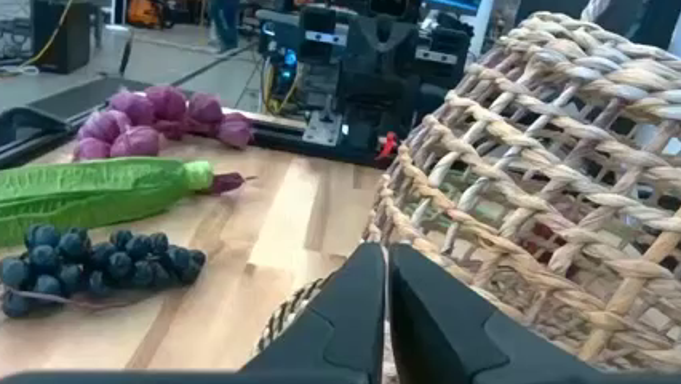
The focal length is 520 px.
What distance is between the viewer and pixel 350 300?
0.078 meters

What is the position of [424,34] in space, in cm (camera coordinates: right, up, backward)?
(9.1, 17.2, -55.8)

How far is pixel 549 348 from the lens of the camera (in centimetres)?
6.4

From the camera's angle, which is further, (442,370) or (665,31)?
(665,31)

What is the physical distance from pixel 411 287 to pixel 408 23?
0.485 metres

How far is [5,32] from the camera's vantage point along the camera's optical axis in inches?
134.10

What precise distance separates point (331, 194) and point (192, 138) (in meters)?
0.167

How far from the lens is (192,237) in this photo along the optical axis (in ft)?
1.277

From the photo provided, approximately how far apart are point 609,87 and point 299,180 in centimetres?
37.1

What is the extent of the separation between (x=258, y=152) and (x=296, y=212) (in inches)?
4.59

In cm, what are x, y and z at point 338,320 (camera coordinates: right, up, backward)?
(0.0, -1.7, -7.1)

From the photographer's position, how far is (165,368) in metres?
0.283

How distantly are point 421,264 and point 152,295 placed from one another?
0.280 m

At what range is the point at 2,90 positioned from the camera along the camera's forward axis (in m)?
2.668

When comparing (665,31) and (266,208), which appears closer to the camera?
(266,208)

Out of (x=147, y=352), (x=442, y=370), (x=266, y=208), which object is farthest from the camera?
(x=266, y=208)

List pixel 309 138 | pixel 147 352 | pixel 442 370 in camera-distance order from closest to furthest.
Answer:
1. pixel 442 370
2. pixel 147 352
3. pixel 309 138

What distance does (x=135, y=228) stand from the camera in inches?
15.32

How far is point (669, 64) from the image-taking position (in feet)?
0.501

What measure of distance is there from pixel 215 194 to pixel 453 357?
0.406 metres

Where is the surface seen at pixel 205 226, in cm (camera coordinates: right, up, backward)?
(-10.5, -2.7, -40.5)

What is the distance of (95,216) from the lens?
37.8 cm

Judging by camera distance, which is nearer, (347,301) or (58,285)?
(347,301)
